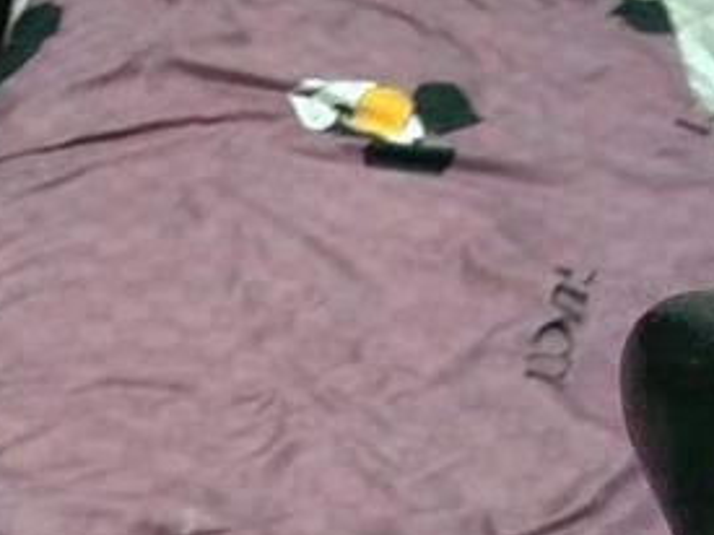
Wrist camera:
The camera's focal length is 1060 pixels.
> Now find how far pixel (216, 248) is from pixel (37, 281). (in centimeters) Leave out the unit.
10.2
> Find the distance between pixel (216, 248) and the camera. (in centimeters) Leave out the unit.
59.8
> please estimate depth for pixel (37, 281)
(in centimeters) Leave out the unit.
57.0
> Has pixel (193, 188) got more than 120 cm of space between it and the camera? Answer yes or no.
no
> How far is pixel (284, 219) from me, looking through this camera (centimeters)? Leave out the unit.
61.7
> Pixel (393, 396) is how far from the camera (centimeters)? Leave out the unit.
52.4
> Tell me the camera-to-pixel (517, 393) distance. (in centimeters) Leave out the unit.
52.7
